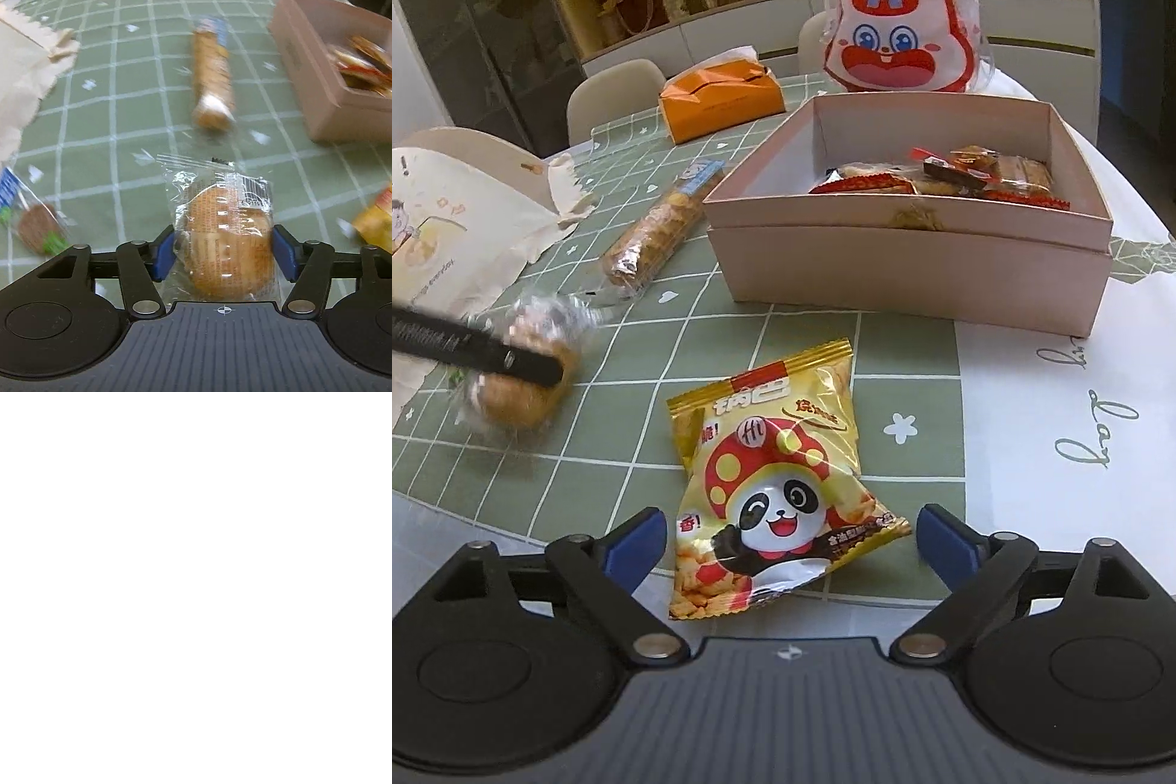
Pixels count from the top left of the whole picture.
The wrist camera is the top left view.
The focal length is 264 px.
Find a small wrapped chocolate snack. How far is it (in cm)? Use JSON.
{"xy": [31, 220], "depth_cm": 15.4}
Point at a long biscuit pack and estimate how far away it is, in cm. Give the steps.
Location: (212, 74)
Opposite edges: (192, 75), (230, 74)
Size in the image = sqrt((230 - 192)^2 + (75 - 74)^2) = 38 px
Actual size ≈ 3.4 cm
Distance = focal length * actual size / size in the image = 264 * 3.4 / 38 = 23.6 cm
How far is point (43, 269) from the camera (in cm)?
7.0
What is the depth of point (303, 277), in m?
0.075
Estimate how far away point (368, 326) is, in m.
0.048
